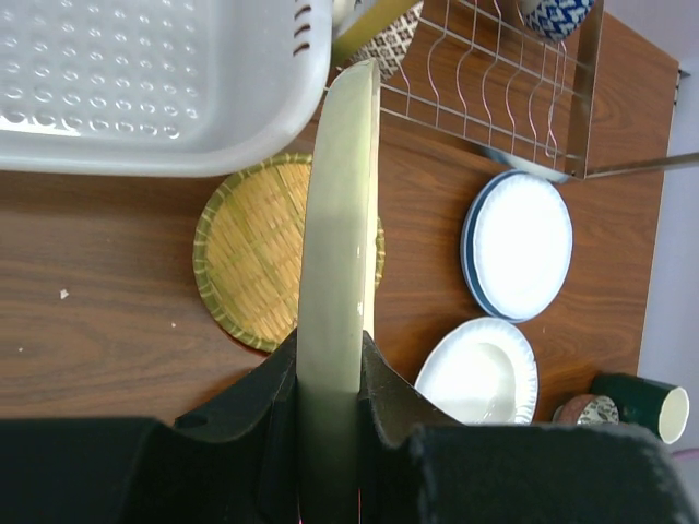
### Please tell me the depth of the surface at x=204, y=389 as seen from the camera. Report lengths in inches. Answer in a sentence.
From the viewpoint of this photo, the surface at x=204, y=389 is 15.6 inches away.

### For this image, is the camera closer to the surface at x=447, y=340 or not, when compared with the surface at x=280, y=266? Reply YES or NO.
NO.

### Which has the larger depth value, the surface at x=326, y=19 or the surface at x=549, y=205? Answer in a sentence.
Ranking the surface at x=326, y=19 and the surface at x=549, y=205 by depth, the farther comes out as the surface at x=549, y=205.

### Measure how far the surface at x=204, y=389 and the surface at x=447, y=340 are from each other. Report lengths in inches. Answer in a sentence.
The surface at x=204, y=389 and the surface at x=447, y=340 sit about 10.3 inches from each other.

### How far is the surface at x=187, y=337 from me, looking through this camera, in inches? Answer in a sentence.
In this image, the depth of the surface at x=187, y=337 is roughly 15.2 inches.

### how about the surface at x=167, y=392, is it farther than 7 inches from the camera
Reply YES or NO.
YES.

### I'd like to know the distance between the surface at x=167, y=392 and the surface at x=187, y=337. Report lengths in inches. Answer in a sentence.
The real-world distance between the surface at x=167, y=392 and the surface at x=187, y=337 is approximately 2.0 inches.

